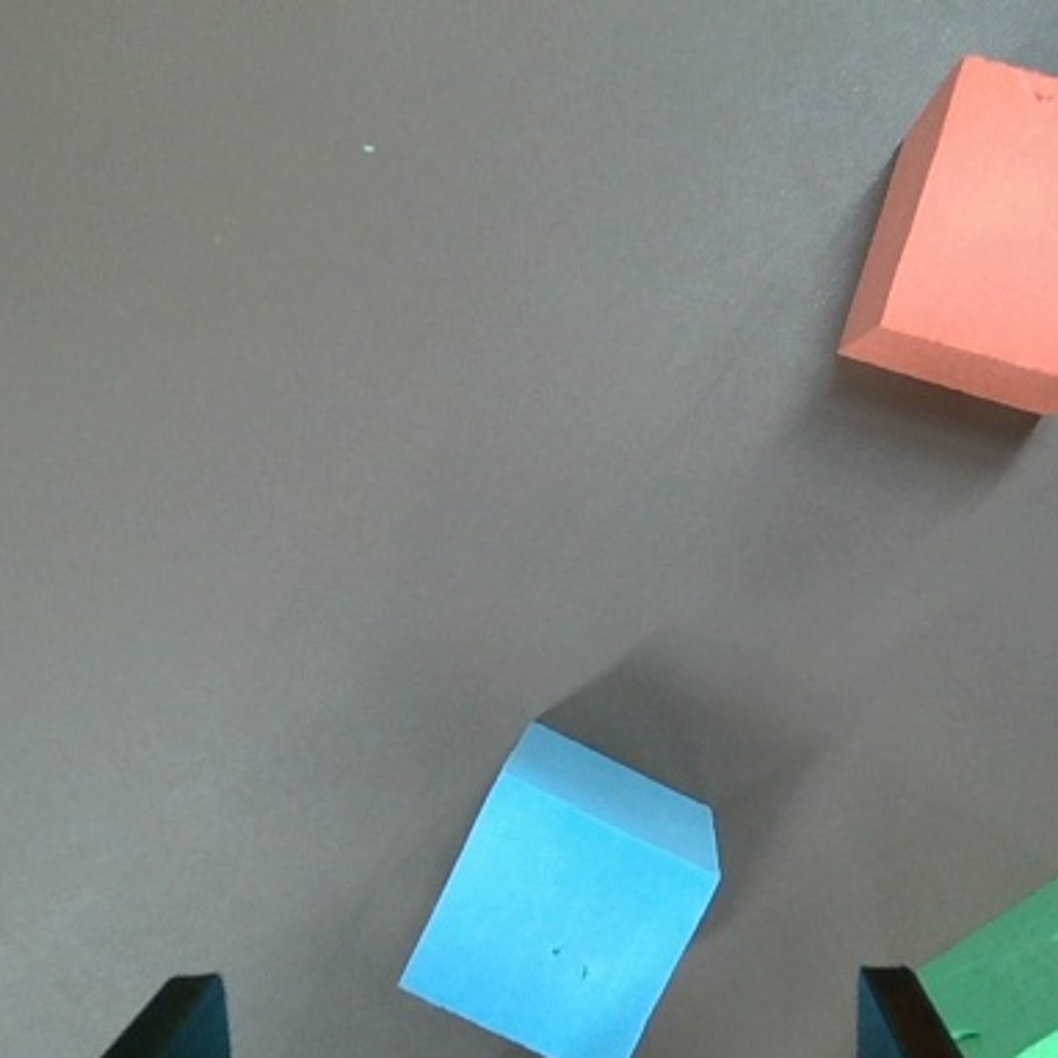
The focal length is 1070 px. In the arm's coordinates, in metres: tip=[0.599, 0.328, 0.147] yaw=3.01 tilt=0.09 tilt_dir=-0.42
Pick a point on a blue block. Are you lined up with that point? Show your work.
Blue block: pixel (581, 888)
Where the gripper would land: (599, 810)
Gap right in the image ≈ -0.005 m
Gap up in the image ≈ -0.018 m
Image right, in the arm's axes = (cos(yaw), sin(yaw)) = (cos(3.01), sin(3.01)) = (-0.991, 0.131)
Image up, in the arm's axes = (-sin(yaw), cos(yaw)) = (-0.131, -0.991)
Move = gap right × image right + gap up × image up = -0.005 × (-0.991, 0.131) + (-0.018) × (-0.131, -0.991) = (0.007, 0.017) m
New position = tip + move = (0.599, 0.328) + (0.007, 0.017) = (0.606, 0.345) m
Distance to move = √(0.007² + 0.017²) = 0.018 m
Lined up (within 0.02 m)? 0.018 < 0.02, so yes
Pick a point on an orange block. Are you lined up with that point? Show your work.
Orange block: pixel (1040, 203)
Where the gripper would land: (599, 810)
Gap right in the image ≈ 0.100 m
Gap up in the image ≈ 0.139 m
Image right, in the arm's axes = (cos(yaw), sin(yaw)) = (cos(3.01), sin(3.01)) = (-0.991, 0.131)
Image up, in the arm's axes = (-sin(yaw), cos(yaw)) = (-0.131, -0.991)
Move = gap right × image right + gap up × image up = 0.100 × (-0.991, 0.131) + 0.139 × (-0.131, -0.991) = (-0.117, -0.125) m
New position = tip + move = (0.599, 0.328) + (-0.117, -0.125) = (0.482, 0.203) m
Distance to move = √((-0.117)² + (-0.125)²) = 0.171 m
Lined up (within 0.02 m)? 0.171 ≥ 0.02, so no
